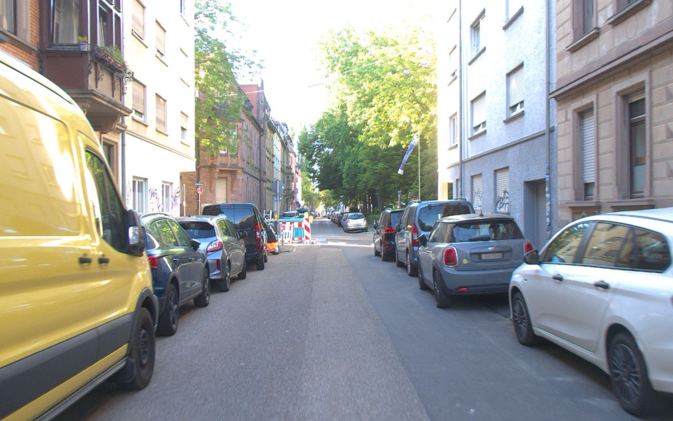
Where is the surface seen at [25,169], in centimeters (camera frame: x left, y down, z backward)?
(173, -22, -356)

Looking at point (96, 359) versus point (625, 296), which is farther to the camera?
point (625, 296)

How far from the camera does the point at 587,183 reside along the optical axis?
14339 mm

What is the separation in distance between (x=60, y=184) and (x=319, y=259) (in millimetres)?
16506

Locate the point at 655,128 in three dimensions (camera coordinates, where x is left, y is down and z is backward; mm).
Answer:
(-5519, -1359, -10980)

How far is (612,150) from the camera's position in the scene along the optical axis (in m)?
12.6

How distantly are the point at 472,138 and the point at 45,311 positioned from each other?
22105 millimetres

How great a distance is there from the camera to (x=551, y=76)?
15.9 m

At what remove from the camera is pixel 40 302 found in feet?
11.8

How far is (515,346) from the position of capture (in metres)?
7.27

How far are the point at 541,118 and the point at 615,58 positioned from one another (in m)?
4.73

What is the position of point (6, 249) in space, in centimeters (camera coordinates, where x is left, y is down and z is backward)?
(165, 18, -321)

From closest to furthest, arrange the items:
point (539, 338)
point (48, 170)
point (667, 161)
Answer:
point (48, 170) < point (539, 338) < point (667, 161)

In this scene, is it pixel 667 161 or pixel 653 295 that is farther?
pixel 667 161

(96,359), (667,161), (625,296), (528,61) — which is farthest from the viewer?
(528,61)

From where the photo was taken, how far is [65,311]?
3.95 metres

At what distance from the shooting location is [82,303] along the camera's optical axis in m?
4.26

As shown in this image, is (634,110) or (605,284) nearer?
(605,284)

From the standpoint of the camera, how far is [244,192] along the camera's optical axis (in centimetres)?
5189

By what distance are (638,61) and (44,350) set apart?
11.1 meters

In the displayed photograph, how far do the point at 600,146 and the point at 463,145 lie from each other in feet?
41.7

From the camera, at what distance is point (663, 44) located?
1056cm

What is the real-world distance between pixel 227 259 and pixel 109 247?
7.69 m
